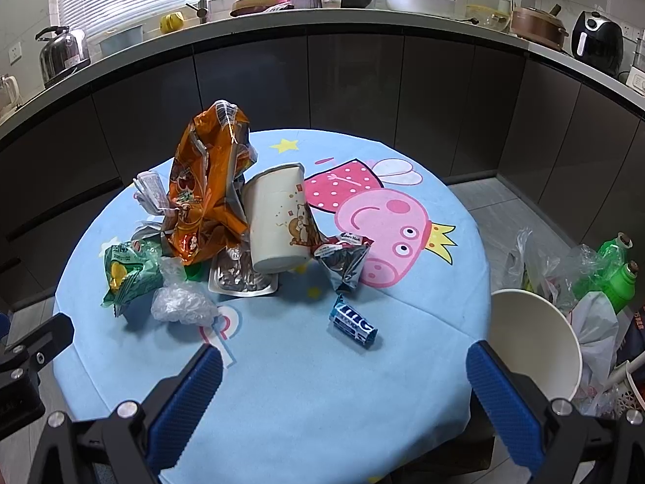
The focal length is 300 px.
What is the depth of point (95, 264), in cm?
29.0
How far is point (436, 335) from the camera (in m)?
0.243
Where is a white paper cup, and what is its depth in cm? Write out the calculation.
Position in the image: (273, 197)
Opposite edges: (271, 168), (287, 270)
Size in the image = √((287 - 271)² + (270 - 168)²) = 103 px
Actual size ≈ 8.9 cm
Distance = focal length · actual size / size in the image = 300 · 8.9 / 103 = 25.9 cm
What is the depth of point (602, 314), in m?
0.615
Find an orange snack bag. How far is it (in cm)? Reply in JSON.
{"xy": [213, 153], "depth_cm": 26.4}
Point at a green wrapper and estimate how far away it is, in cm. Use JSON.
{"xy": [135, 275], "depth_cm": 21.7}
